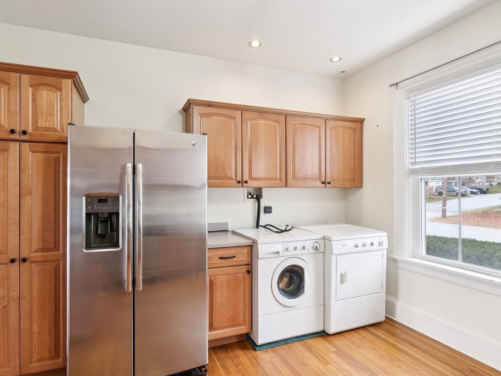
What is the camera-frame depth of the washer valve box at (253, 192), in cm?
312.5
